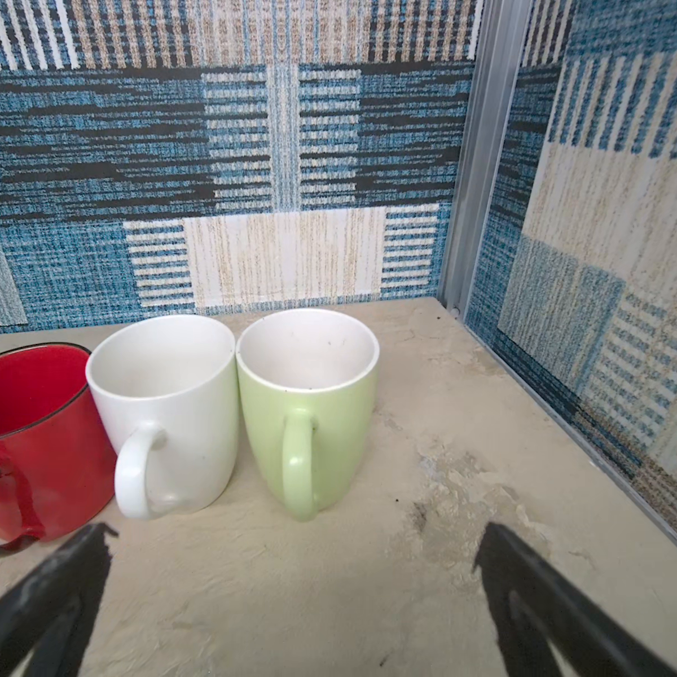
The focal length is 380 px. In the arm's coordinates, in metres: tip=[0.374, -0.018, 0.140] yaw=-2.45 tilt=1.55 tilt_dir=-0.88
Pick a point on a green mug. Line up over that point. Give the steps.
Green mug: at (307, 404)
Where the gripper would land: below the image
Offset right in the image ≈ 0.008 m
Offset up in the image ≈ 0.090 m
Image right, in the arm's axes = (cos(yaw), sin(yaw)) = (cos(-2.45), sin(-2.45)) = (-0.770, -0.638)
Image up, in the arm's axes = (-sin(yaw), cos(yaw)) = (0.638, -0.770)
Move = offset right * image right + offset up * image up = 0.008 * (-0.770, -0.638) + 0.090 * (0.638, -0.770) = (0.051, -0.074) m
Target = tip + move = (0.374, -0.018) + (0.051, -0.074) = (0.425, -0.092) m
Length of the move = sqrt(0.051^2 + (-0.074)^2) = 0.090 m
Lined up before moving (within 0.02 m)? 0.090 >= 0.02, so no
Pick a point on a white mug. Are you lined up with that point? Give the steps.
White mug: at (170, 410)
Where the gripper would land: below the image
Offset right in the image ≈ -0.060 m
Offset up in the image ≈ 0.090 m
Image right, in the arm's axes = (cos(yaw), sin(yaw)) = (cos(-2.45), sin(-2.45)) = (-0.770, -0.638)
Image up, in the arm's axes = (-sin(yaw), cos(yaw)) = (0.638, -0.770)
Move = offset right * image right + offset up * image up = -0.060 * (-0.770, -0.638) + 0.090 * (0.638, -0.770) = (0.104, -0.031) m
Target = tip + move = (0.374, -0.018) + (0.104, -0.031) = (0.478, -0.049) m
Length of the move = sqrt(0.104^2 + (-0.031)^2) = 0.109 m
Lined up (within 0.02 m)? 0.109 >= 0.02, so no
